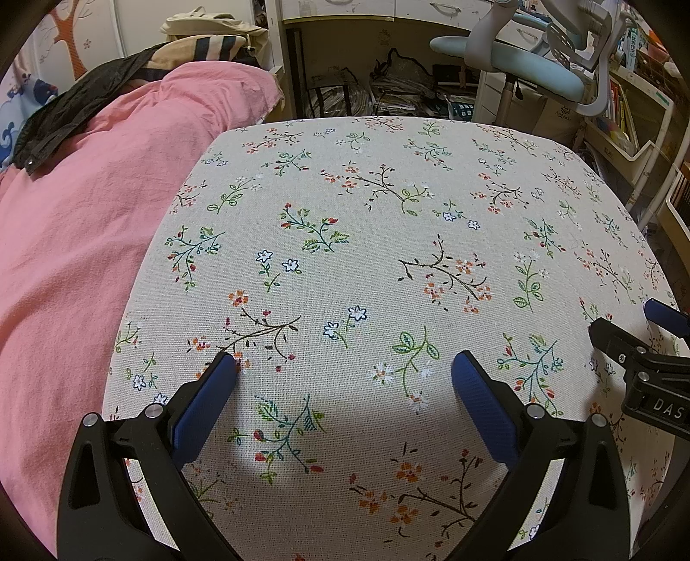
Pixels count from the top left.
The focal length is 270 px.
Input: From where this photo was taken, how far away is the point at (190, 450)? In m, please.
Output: I'd estimate 0.06 m.
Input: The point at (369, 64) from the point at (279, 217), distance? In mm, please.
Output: Estimated: 1516 mm.
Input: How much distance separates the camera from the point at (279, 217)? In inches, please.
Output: Depth: 7 in.
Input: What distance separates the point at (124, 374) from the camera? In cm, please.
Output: It's about 10 cm away.
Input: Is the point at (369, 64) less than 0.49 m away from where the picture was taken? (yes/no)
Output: no
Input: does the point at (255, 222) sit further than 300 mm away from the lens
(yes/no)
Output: no
